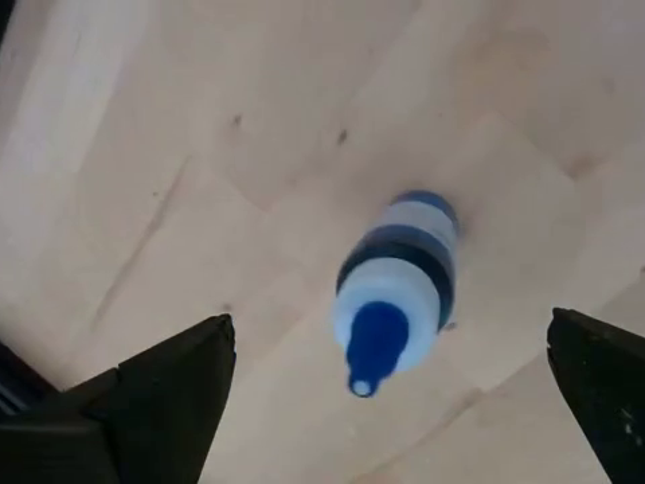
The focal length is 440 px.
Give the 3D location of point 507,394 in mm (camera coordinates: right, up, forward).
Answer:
(92, -76, 209)

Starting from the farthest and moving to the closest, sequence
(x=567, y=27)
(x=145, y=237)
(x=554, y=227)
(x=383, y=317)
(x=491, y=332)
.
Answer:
(x=145, y=237) > (x=491, y=332) > (x=554, y=227) > (x=567, y=27) > (x=383, y=317)

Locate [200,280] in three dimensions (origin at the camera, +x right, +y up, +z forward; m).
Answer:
(-0.066, -0.021, 0.243)

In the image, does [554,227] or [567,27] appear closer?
[567,27]

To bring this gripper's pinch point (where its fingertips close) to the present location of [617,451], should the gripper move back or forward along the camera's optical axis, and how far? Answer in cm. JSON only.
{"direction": "back", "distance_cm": 3.0}

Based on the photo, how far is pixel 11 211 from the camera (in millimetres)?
267

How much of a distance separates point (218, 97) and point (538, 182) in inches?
5.79

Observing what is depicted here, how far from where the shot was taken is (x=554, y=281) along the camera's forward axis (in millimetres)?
185

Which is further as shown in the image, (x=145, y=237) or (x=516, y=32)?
(x=145, y=237)

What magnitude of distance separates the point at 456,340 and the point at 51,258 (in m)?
0.240

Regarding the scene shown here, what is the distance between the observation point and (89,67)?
0.724 ft

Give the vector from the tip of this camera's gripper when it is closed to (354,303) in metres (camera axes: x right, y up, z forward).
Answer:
(-0.008, 0.004, 0.006)

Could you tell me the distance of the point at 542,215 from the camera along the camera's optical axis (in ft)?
0.585

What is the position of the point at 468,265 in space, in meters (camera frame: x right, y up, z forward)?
(0.067, -0.011, 0.195)

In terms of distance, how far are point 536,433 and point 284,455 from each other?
14.7 cm

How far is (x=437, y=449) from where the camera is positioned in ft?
0.762

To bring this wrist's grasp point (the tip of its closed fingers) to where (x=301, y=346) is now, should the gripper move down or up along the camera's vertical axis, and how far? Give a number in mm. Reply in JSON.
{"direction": "down", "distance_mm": 36}

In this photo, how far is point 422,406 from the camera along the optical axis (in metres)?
0.226

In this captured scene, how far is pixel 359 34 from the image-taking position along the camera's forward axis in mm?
178

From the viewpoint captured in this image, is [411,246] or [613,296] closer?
[411,246]

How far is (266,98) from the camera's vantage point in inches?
7.81

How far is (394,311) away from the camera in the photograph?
109 mm

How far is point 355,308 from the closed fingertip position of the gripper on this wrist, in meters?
0.010

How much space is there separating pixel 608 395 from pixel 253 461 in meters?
0.246

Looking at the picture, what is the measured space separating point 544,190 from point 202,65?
0.161m

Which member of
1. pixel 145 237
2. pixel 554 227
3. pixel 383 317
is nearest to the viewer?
pixel 383 317

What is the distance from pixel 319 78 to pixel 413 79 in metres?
0.041
